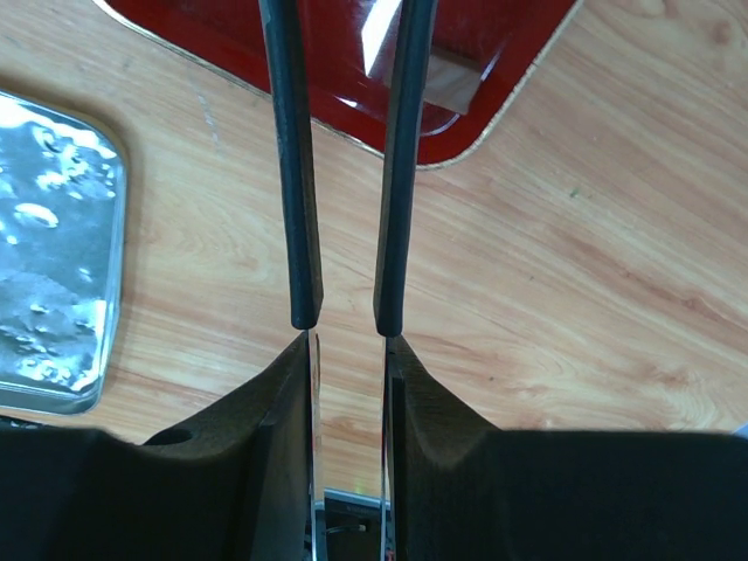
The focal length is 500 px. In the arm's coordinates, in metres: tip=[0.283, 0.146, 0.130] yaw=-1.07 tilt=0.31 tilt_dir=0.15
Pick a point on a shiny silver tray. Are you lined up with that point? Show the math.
Shiny silver tray: at (2, 174)
Where the gripper would land: (335, 190)
Error right in the image ≈ -0.147 m
Error up in the image ≈ 0.015 m
Image right, in the arm's axes = (cos(yaw), sin(yaw)) = (cos(-1.07), sin(-1.07)) = (0.480, -0.877)
Image up, in the arm's axes = (-sin(yaw), cos(yaw)) = (0.877, 0.480)
Move = error right × image right + error up × image up = -0.147 × (0.480, -0.877) + 0.015 × (0.877, 0.480) = (-0.057, 0.136) m
New position = tip + move = (0.283, 0.146) + (-0.057, 0.136) = (0.226, 0.282) m
Distance to move = √((-0.057)² + 0.136²) = 0.147 m
Lined up (within 0.02 m)? 0.147 ≥ 0.02, so no
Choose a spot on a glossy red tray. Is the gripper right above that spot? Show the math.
Glossy red tray: at (494, 32)
Where the gripper would land: (335, 190)
Error right in the image ≈ 0.068 m
Error up in the image ≈ 0.070 m
Image right, in the arm's axes = (cos(yaw), sin(yaw)) = (cos(-1.07), sin(-1.07)) = (0.480, -0.877)
Image up, in the arm's axes = (-sin(yaw), cos(yaw)) = (0.877, 0.480)
Move = error right × image right + error up × image up = 0.068 × (0.480, -0.877) + 0.070 × (0.877, 0.480) = (0.094, -0.026) m
New position = tip + move = (0.283, 0.146) + (0.094, -0.026) = (0.377, 0.120) m
Distance to move = √(0.094² + (-0.026)²) = 0.098 m
Lined up (within 0.02 m)? 0.098 ≥ 0.02, so no
